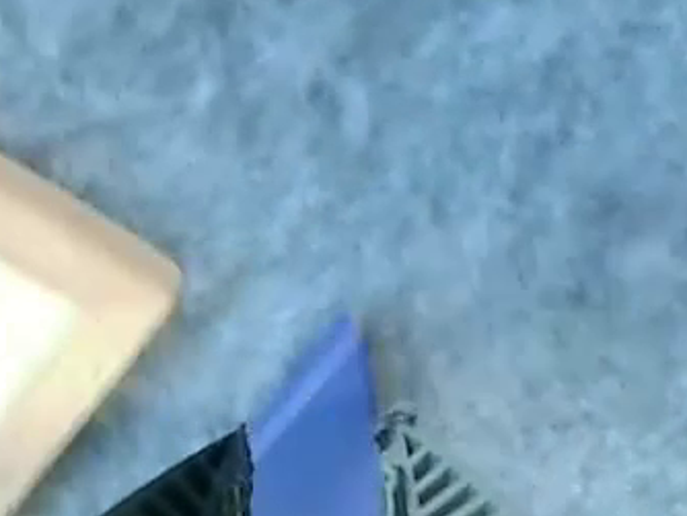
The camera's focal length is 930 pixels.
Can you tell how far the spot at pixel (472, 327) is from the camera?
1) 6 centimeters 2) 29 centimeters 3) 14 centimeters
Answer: 3)
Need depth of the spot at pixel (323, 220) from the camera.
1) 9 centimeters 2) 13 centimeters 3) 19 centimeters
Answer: 2)
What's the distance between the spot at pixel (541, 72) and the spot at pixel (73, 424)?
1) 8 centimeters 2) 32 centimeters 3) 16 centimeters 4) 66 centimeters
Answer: 1)
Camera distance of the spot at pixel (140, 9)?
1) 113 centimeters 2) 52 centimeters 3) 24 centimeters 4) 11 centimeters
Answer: 4)
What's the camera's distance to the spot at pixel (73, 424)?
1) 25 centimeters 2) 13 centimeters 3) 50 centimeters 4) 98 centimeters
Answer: 2)
